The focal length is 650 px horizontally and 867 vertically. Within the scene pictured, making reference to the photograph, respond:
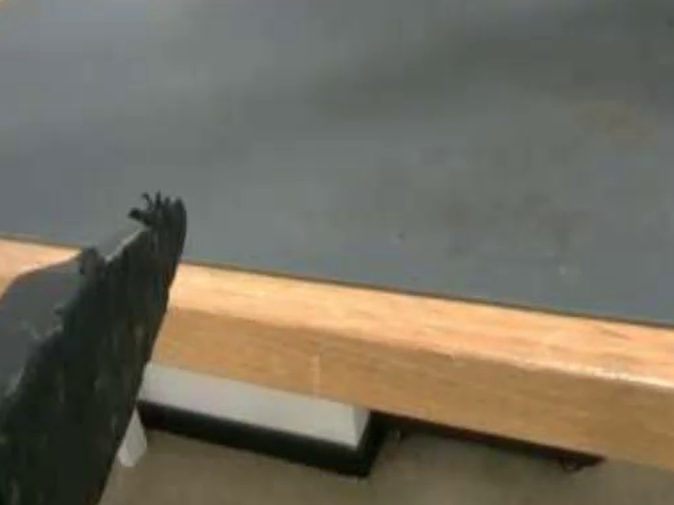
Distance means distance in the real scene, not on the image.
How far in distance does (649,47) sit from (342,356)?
25.7 cm

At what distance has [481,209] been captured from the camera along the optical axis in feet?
0.863

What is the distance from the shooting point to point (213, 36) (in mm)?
490

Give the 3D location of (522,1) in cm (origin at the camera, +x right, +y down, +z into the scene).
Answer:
(13.6, -13.8, 46.1)

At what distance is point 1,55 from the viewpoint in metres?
0.522

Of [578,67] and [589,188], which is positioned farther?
[578,67]

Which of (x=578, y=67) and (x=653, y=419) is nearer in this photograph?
(x=653, y=419)

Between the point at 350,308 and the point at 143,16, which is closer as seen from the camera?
the point at 350,308

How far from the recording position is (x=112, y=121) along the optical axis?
386mm

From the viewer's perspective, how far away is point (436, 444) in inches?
49.82

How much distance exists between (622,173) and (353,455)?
102.4cm

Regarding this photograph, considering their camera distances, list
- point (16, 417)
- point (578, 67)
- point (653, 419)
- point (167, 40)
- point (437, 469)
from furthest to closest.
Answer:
1. point (437, 469)
2. point (167, 40)
3. point (578, 67)
4. point (653, 419)
5. point (16, 417)

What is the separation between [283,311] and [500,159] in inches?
4.67

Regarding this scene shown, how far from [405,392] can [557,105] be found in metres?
0.166

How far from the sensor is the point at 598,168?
274 mm

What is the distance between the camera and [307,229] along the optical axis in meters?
0.272

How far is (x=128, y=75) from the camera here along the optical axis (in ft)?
1.468

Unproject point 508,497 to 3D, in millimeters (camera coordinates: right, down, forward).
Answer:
(306, 327, 1146)

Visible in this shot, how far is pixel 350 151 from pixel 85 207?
122mm

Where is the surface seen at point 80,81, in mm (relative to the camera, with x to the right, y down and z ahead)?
(-169, -86, 450)

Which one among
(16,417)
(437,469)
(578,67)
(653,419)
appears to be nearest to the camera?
(16,417)

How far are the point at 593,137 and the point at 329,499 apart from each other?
1008mm

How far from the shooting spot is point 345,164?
1.012 feet
